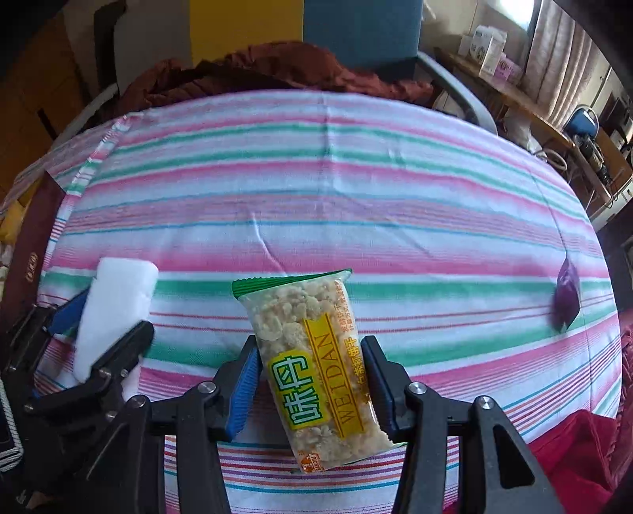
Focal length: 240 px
In camera coordinates, point (x=258, y=74) has a depth of 11.5 inches.
Of the pair the single striped sheet seen at (x=356, y=189) and point (x=340, y=291), the one farther out is the single striped sheet seen at (x=356, y=189).
Measured point to point, point (x=482, y=278) and the single striped sheet seen at (x=356, y=189) are 5.1 inches apart.
Point (x=260, y=385) and point (x=279, y=227) are 4.3 inches apart.
